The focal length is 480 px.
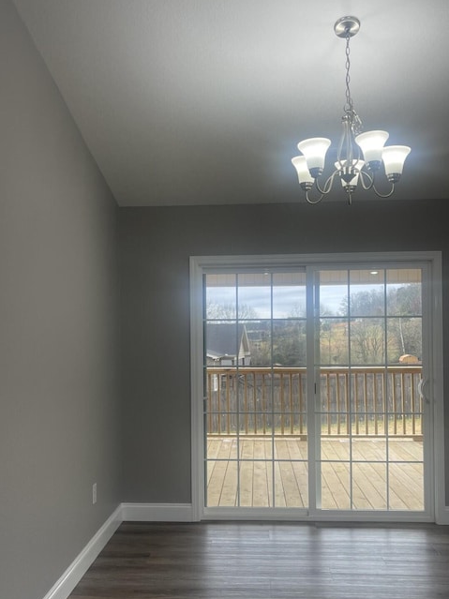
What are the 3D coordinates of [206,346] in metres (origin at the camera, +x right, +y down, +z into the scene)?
(-0.15, 0.39, 3.92)

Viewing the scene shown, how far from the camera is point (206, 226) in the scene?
392 cm

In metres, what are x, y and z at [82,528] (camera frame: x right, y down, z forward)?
(-0.89, 1.43, 2.87)

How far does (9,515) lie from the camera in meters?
1.98

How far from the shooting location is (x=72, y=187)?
9.64 feet

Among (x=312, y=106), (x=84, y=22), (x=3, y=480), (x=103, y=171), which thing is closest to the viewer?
(x=3, y=480)

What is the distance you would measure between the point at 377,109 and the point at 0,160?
213 cm

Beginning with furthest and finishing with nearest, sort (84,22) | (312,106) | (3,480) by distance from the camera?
1. (312,106)
2. (84,22)
3. (3,480)

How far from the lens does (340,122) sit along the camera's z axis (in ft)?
10.1

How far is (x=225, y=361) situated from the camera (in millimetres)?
3914

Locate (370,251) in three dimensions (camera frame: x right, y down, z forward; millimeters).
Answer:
(1159, -371, 3840)

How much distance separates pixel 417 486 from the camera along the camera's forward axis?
3710 millimetres

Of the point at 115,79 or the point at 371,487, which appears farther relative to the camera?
the point at 371,487

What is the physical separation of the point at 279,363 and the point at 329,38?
2305mm

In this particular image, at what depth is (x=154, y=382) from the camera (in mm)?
3820

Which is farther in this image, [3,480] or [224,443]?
[224,443]

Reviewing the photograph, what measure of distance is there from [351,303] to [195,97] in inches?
78.0

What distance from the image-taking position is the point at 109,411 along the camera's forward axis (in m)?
3.47

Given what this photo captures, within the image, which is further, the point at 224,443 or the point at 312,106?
the point at 224,443

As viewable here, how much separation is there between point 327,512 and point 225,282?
6.62 feet

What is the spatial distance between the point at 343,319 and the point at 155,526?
7.31ft

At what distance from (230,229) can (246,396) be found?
4.48 feet

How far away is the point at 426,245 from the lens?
3832 millimetres
